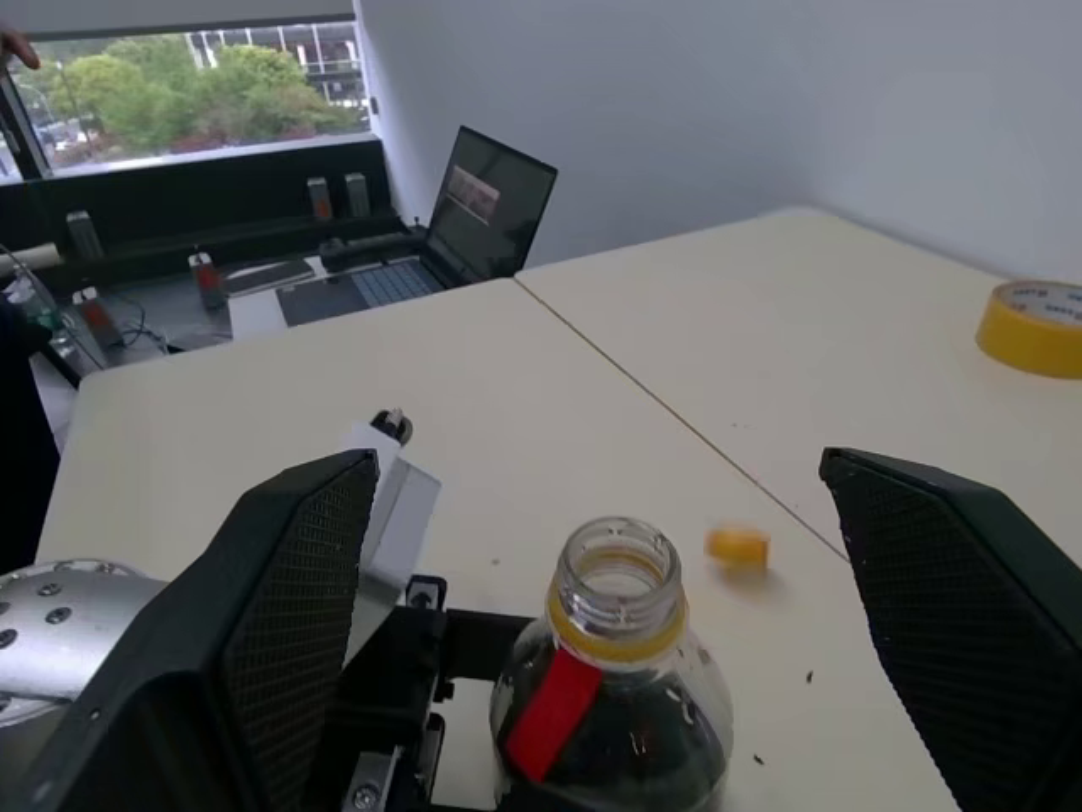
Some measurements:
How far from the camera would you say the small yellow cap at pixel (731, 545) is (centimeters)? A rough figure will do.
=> 35 cm
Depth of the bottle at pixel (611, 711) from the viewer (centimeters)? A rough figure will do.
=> 17 cm
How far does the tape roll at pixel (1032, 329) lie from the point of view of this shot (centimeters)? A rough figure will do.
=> 47 cm
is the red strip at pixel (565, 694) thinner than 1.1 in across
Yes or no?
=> yes
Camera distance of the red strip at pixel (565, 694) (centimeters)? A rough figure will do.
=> 17 cm
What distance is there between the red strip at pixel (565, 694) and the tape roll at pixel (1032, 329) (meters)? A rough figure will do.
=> 0.48 m
